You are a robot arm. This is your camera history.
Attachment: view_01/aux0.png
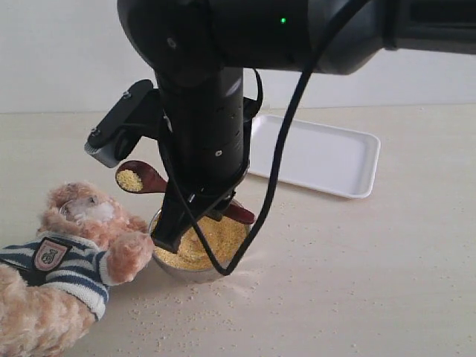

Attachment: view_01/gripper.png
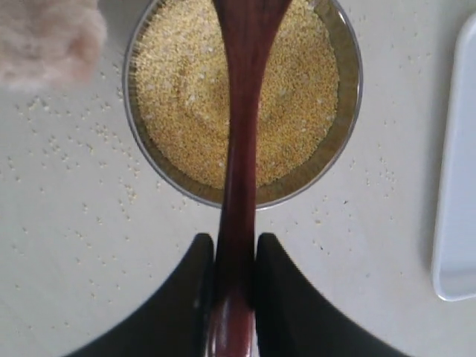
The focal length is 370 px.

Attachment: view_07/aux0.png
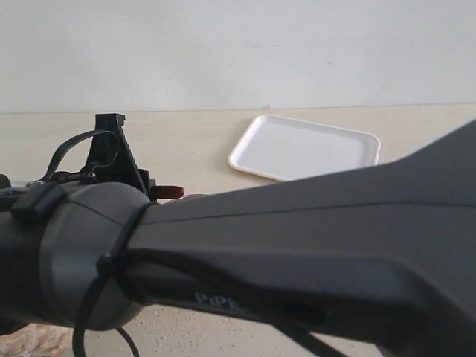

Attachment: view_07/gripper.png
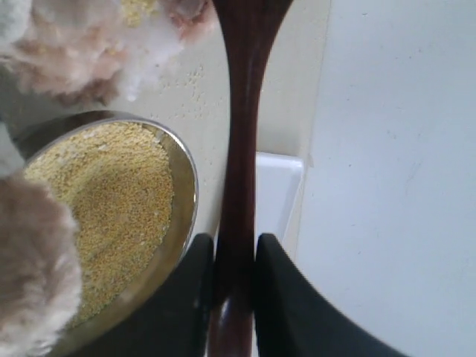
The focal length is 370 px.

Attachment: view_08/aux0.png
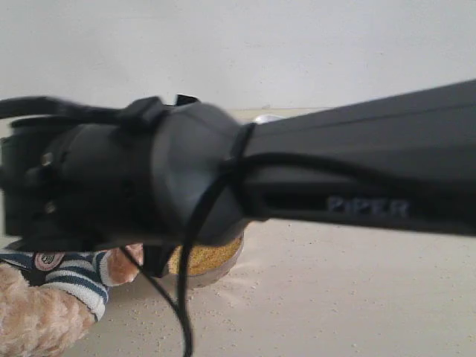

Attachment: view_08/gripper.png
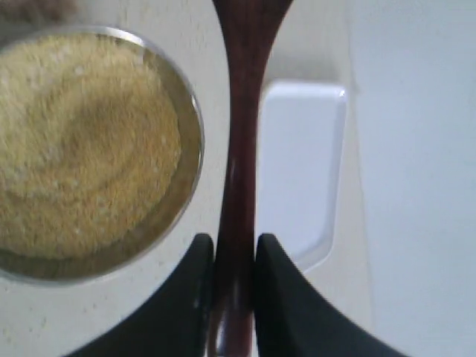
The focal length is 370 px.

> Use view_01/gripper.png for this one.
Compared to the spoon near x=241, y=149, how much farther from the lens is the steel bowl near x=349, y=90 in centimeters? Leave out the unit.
11.2
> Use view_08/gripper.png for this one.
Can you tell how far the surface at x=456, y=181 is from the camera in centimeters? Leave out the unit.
49.7
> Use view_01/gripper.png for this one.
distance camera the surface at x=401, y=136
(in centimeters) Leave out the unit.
30.9
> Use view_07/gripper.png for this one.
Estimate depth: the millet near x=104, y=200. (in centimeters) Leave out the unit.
21.9
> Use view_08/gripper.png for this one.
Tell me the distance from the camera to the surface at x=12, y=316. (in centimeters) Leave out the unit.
22.6
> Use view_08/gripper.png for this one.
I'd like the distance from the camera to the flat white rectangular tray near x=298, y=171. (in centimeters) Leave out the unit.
44.0
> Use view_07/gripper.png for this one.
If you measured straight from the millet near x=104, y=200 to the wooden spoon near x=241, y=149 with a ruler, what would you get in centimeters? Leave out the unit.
14.2
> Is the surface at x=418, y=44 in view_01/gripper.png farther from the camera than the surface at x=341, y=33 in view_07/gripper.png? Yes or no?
no
